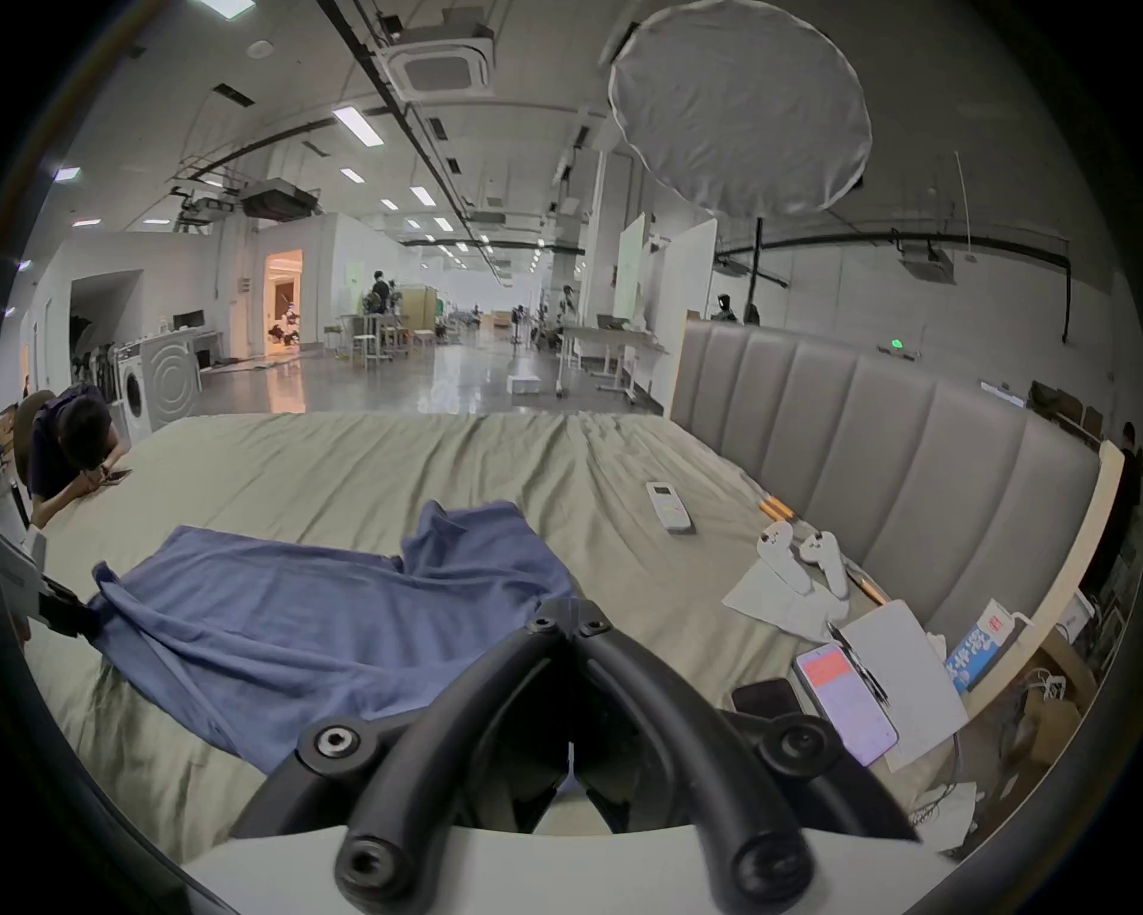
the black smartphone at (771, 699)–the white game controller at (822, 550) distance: 292 mm
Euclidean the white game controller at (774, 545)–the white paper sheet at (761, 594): 103 mm
